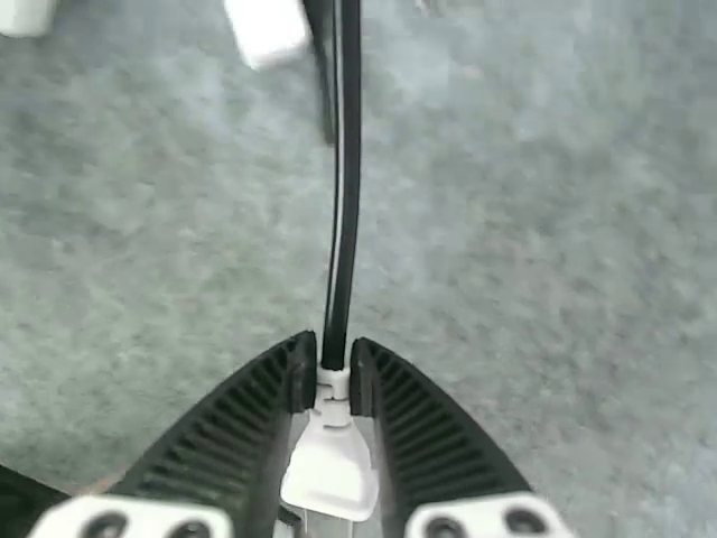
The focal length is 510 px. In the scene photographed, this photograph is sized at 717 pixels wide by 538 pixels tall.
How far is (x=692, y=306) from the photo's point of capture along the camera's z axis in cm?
23.8

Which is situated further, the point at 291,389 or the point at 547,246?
the point at 547,246

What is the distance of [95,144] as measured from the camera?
0.20 m

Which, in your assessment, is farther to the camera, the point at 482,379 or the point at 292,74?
the point at 482,379

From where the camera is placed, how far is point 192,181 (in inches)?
8.20

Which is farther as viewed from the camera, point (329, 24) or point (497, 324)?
point (497, 324)

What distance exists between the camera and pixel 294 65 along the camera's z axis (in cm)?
19.6

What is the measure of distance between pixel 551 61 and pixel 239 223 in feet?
0.47

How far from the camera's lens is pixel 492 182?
215 millimetres

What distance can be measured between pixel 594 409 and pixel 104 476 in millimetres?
246

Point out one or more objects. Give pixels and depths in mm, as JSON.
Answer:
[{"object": "white plug", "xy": [327, 472], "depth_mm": 135}]

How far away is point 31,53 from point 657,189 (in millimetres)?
258

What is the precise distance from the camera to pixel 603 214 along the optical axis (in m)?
0.22

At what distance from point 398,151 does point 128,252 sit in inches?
4.79

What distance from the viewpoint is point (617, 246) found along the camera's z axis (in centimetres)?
22.8

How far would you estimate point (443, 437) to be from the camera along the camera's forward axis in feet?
0.31

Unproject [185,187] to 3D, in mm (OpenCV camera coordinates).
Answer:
(-69, -32, 209)

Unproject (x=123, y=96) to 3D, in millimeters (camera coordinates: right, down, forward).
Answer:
(-89, -65, 197)
